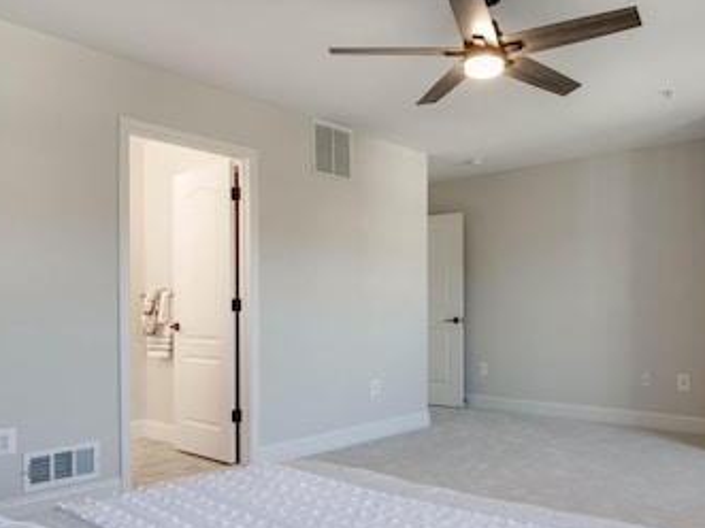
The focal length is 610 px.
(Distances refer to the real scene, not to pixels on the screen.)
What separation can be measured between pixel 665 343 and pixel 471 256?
2.27 metres

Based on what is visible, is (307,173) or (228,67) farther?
(307,173)

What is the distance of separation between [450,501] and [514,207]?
4.97 meters

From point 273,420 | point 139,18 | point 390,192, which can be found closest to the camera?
point 139,18

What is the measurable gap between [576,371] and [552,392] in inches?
13.3

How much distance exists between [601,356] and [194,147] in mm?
3939

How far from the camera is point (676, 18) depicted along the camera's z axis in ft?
9.37

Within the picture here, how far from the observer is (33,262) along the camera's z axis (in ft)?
11.2

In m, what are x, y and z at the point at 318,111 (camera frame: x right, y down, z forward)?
(-0.20, -1.07, 4.57)

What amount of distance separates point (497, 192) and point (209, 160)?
3.00 m

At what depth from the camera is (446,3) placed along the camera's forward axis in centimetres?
287

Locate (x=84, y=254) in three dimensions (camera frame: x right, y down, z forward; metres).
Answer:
(-1.40, -0.03, 3.58)

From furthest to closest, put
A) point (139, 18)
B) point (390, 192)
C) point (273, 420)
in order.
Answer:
point (390, 192), point (273, 420), point (139, 18)

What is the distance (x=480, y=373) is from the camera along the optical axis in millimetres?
6429

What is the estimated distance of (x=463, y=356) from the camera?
6.45m

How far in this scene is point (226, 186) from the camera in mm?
4510

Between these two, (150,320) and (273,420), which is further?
(150,320)

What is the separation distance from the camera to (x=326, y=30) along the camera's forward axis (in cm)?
326

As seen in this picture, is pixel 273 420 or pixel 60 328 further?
pixel 273 420

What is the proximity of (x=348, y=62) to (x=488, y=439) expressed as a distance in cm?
304

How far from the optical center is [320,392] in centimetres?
465

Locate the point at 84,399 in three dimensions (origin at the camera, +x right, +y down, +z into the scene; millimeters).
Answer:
(-1406, 746, 3524)

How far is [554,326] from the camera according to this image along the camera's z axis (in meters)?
5.83
